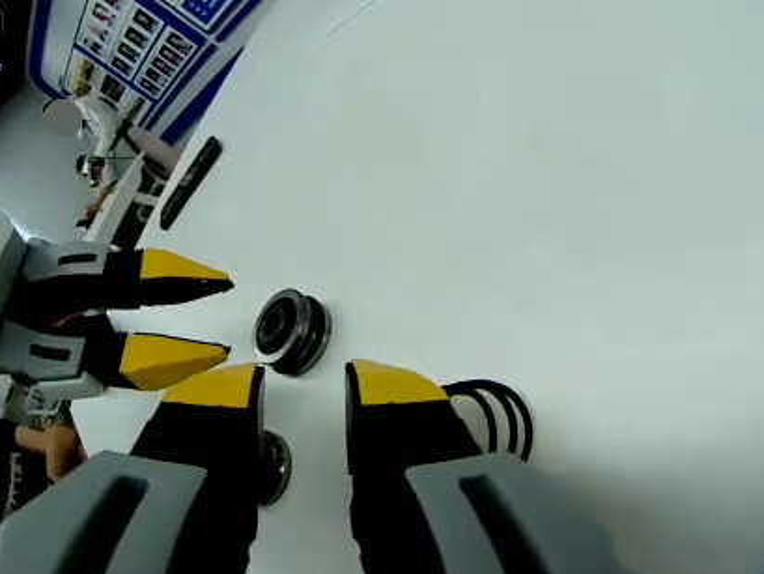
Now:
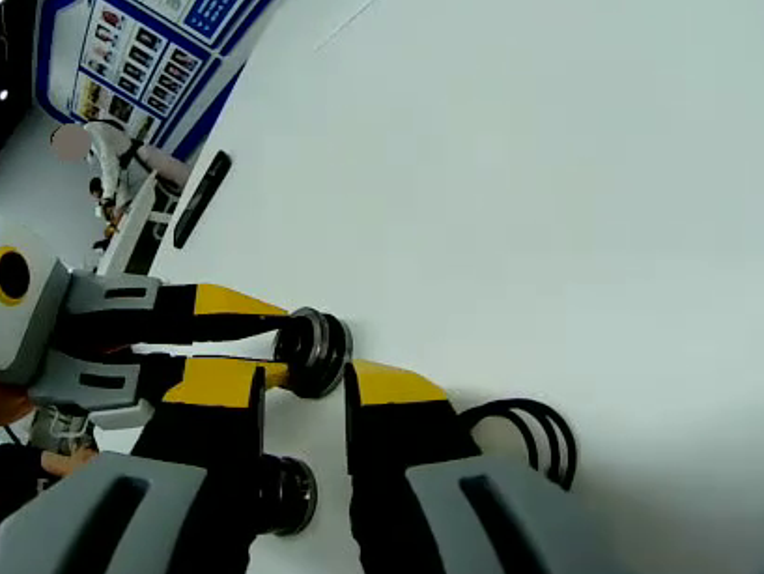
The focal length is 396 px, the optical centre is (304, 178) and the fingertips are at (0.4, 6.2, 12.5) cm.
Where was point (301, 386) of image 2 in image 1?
[280, 362]
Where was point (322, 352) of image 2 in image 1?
[302, 332]
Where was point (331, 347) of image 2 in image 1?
[312, 327]
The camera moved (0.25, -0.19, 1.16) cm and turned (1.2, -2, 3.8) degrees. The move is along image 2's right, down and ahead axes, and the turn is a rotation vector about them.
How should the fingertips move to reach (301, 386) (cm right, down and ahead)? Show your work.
Same point in image 1: (280, 362)
Lens distortion: too large to triangulate
Depth by eye ≈ 16.5 cm
Right of the camera ≈ -0.2 cm
Down from the camera ≈ 9.6 cm
Offset = (right, down, depth) − fingertips = (-0.2, 9.6, 16.5) − (0.4, 6.2, 12.5) = (-0.6, 3.4, 4.0) cm
Between the fingers? no
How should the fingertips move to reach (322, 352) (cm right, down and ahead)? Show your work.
Same point in image 1: (302, 332)
Lens distortion: too large to triangulate
Depth by eye ≈ 16.1 cm
Right of the camera ≈ 0.8 cm
Down from the camera ≈ 7.6 cm
Offset = (right, down, depth) − fingertips = (0.8, 7.6, 16.1) − (0.4, 6.2, 12.5) = (0.4, 1.4, 3.6) cm
Between the fingers? no
